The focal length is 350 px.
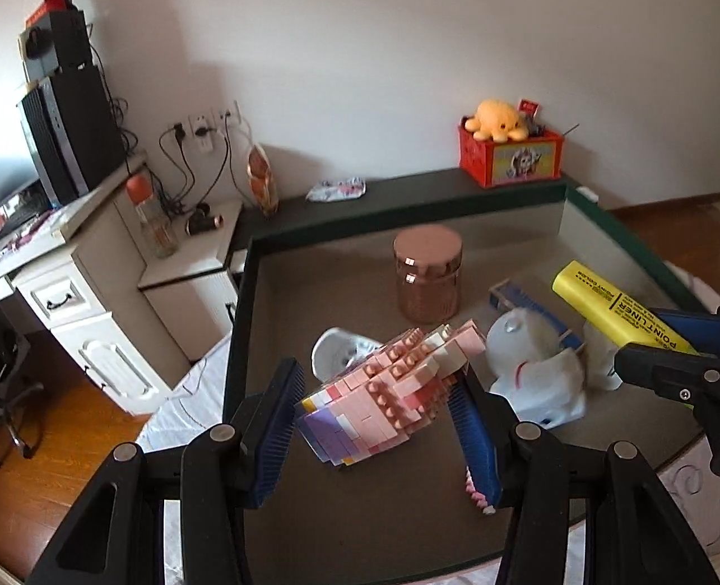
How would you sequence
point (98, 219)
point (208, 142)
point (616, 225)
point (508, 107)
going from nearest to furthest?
point (616, 225), point (98, 219), point (508, 107), point (208, 142)

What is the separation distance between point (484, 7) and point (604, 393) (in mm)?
1221

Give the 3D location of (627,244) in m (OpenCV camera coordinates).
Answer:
(0.198, -0.033, 0.197)

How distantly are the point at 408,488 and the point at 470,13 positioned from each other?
1.259 metres

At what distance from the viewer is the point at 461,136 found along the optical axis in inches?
42.78

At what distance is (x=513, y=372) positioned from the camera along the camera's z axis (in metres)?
0.144

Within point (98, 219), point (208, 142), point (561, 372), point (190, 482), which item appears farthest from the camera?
point (208, 142)

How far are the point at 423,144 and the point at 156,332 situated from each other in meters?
1.074

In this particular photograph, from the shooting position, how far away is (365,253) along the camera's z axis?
0.271 metres

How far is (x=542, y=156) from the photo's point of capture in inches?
38.04

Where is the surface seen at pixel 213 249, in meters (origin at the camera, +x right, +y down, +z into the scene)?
(-0.413, -0.117, 0.907)

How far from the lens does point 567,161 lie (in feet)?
3.962

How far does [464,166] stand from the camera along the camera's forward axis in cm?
114.4

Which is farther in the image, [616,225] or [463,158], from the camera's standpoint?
[463,158]

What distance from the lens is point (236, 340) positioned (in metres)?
0.180

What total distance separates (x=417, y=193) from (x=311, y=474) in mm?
998

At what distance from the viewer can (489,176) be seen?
99.6 cm

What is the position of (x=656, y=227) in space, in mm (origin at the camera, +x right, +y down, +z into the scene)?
(1625, -337, 1348)

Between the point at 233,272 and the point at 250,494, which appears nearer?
the point at 250,494

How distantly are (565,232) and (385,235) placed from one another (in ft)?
0.560

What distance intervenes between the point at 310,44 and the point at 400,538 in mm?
1138

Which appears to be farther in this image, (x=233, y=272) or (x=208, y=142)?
(x=208, y=142)

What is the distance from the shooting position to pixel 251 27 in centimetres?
77.7
